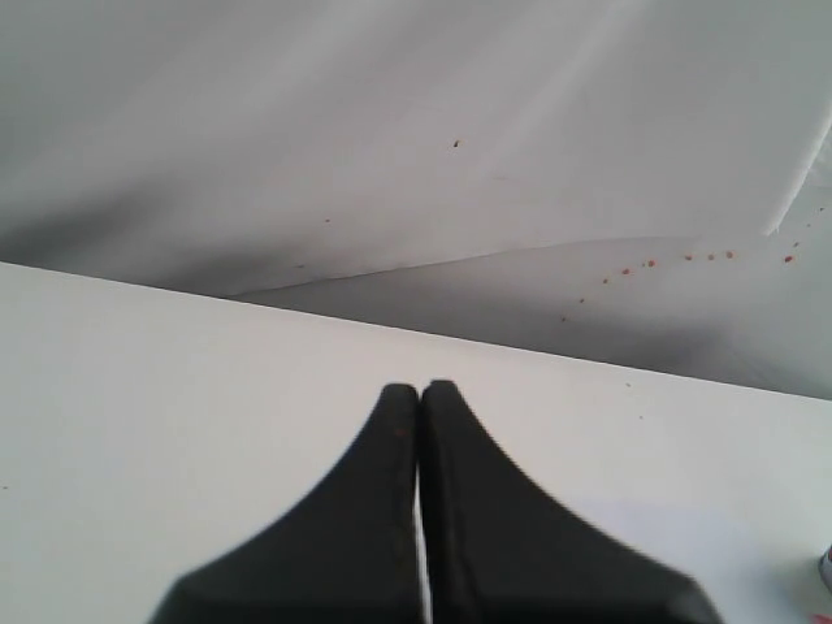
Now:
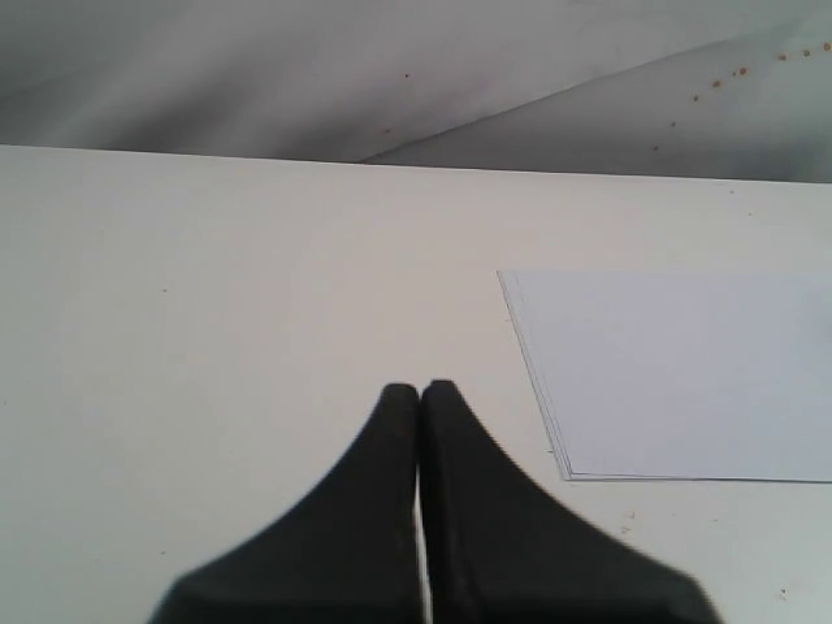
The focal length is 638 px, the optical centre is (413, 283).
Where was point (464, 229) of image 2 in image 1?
[357, 417]
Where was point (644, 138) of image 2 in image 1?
[553, 308]
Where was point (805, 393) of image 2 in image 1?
out of view
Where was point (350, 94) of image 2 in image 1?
[266, 228]
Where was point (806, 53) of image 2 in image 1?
[710, 257]
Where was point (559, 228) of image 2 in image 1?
hidden
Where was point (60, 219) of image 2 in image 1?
out of view
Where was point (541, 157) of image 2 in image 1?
[453, 311]
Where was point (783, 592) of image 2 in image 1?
out of view
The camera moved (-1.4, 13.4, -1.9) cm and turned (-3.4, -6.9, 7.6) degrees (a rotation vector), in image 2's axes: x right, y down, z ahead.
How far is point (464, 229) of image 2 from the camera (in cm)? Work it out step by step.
In image 1: (357, 417)
Lens distortion: small
With the camera's turn undone = (357, 417) rotated by (3.4, 6.9, -7.6) degrees = (449, 379)
Parallax in y = 379 − 229 = 150 px
Pixels from centre = 379 − 283 = 96 px
Depth = (focal length × move down − pixels from centre × move ahead) / parallax = (638 × 13.4 − 96 × (-1.9)) / 150 = (8549.2 − (-182.4)) / 150 = 8731.6 / 150 = 58.2 cm
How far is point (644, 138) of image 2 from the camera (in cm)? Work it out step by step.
In image 1: (553, 308)
Lens distortion: small
With the camera's turn undone = (553, 308) rotated by (3.4, 6.9, -7.6) degrees = (636, 246)
Parallax in y = 246 − 138 = 108 px
Pixels from centre = 246 − 283 = -37 px
Depth = (focal length × move down − pixels from centre × move ahead) / parallax = (638 × 13.4 − (-37) × (-1.9)) / 108 = (8549.2 − 70.3) / 108 = 8478.9 / 108 = 78.5 cm
